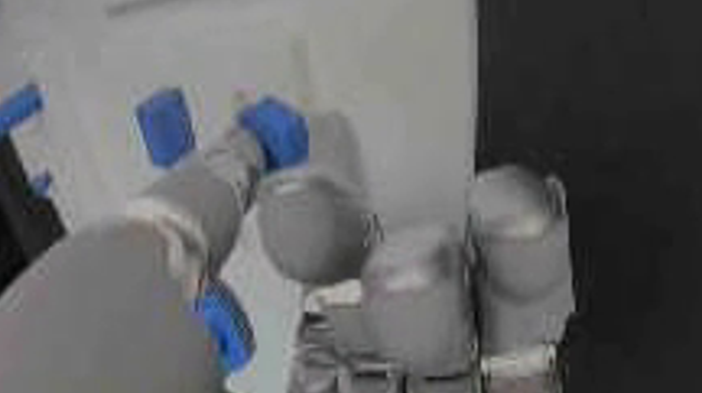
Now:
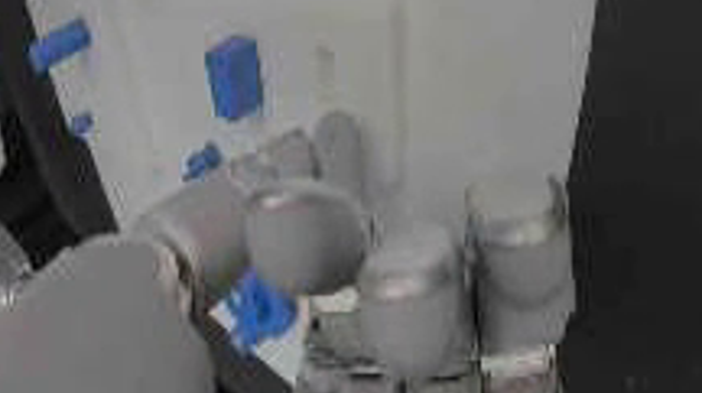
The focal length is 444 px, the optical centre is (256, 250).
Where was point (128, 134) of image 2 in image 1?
[84, 190]
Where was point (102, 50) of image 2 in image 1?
[54, 112]
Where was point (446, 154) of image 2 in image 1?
[359, 174]
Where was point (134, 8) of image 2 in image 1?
[78, 70]
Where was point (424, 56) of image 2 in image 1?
[327, 86]
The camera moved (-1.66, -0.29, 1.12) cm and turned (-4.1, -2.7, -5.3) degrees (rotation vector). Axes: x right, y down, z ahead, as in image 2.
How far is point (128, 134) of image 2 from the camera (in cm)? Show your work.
In image 1: (84, 190)
Lens distortion: too large to triangulate
Depth by eye: about 30.3 cm
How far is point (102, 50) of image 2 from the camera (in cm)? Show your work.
In image 1: (54, 112)
Lens distortion: too large to triangulate
Depth by eye: about 26.2 cm
